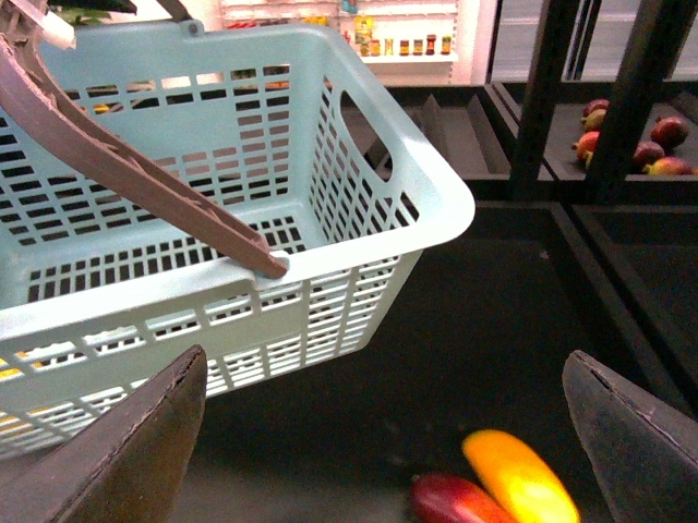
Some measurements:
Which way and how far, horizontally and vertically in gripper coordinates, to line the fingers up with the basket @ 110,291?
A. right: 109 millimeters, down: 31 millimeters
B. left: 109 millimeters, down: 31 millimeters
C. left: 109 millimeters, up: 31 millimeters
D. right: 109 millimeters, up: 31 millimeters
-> B
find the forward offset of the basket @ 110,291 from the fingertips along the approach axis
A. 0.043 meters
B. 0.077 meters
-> B
